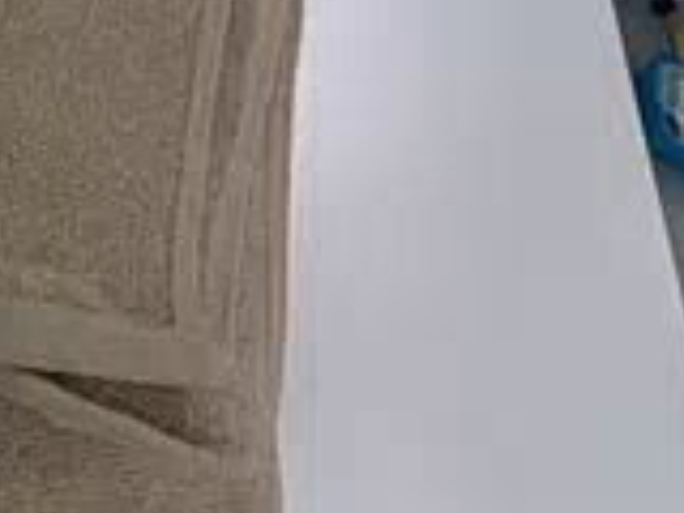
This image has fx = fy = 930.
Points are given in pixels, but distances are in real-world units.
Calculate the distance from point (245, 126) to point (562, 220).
Approx. 178 mm
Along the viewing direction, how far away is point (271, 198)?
Approx. 289 mm
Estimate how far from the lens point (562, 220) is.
Approx. 406 mm
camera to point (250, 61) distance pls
Approx. 288 mm
